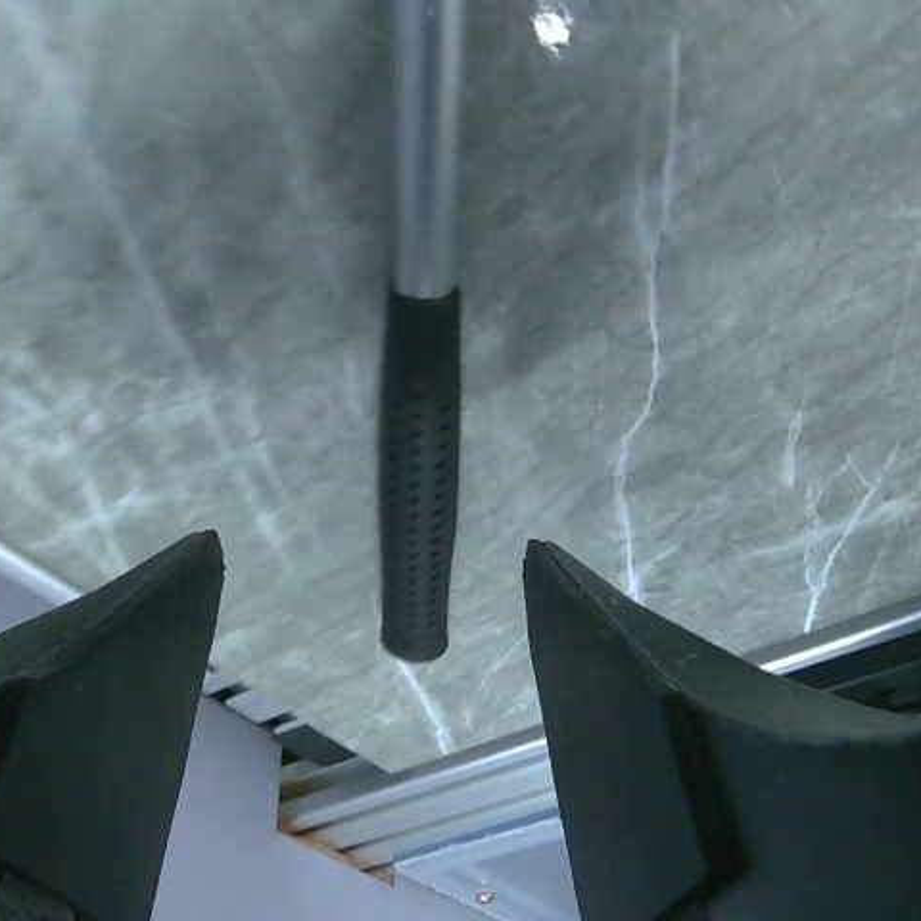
How far laterally do the gripper fingers have to travel to be aligned with the metal rail?
Answer: My estimate is 0.052m to the right.
how much left or right till im lined up with the hammer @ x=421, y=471
Answer: 0.010m to the right to line up with the hammer.
If we only count the gripper's forward direction, how far is the metal rail from the fingertips?
Answer: Roughly 0.020m.
How far does the arm still need to advance before the fingertips are even with the hammer?
Answer: Looks like 0.029m.
